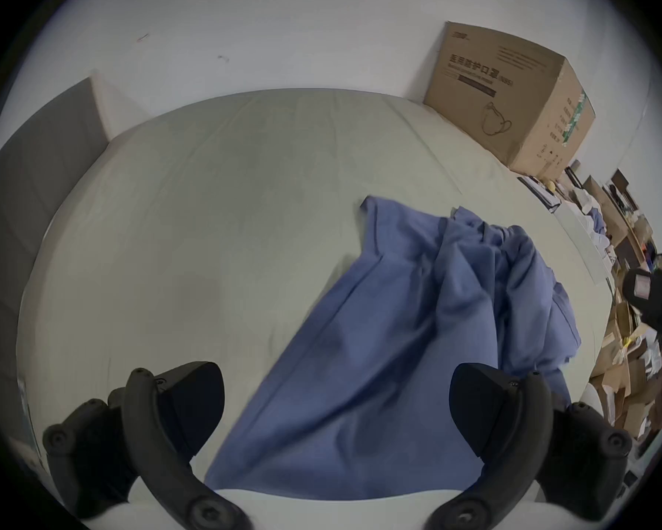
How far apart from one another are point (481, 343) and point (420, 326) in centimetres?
5.7

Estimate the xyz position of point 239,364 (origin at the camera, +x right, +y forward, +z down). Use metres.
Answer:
(-0.076, 0.151, 0.082)

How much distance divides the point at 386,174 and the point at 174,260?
320 mm

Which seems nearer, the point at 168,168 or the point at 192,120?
the point at 168,168

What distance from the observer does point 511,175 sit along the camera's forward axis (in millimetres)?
460

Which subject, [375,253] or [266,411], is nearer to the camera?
[266,411]

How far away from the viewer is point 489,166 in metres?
0.435

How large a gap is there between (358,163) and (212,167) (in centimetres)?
24.2

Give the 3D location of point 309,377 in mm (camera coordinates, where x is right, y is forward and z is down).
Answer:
(-17, 147, 87)

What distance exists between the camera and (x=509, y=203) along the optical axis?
0.340 metres

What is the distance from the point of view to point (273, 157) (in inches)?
12.13

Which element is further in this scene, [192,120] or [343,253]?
[192,120]

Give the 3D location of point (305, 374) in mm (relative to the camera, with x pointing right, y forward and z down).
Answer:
(-21, 149, 85)

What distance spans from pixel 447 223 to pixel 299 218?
0.624 ft

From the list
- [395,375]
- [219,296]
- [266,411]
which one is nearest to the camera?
[266,411]

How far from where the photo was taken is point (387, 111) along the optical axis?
0.534 m

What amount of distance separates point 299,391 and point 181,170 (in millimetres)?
380

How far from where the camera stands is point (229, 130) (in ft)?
1.205

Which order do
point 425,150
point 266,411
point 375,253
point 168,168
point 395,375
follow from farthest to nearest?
1. point 425,150
2. point 168,168
3. point 375,253
4. point 395,375
5. point 266,411

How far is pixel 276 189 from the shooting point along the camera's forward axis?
0.264m

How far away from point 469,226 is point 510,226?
0.110 meters

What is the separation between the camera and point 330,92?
0.608m

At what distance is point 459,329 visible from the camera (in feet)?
0.485
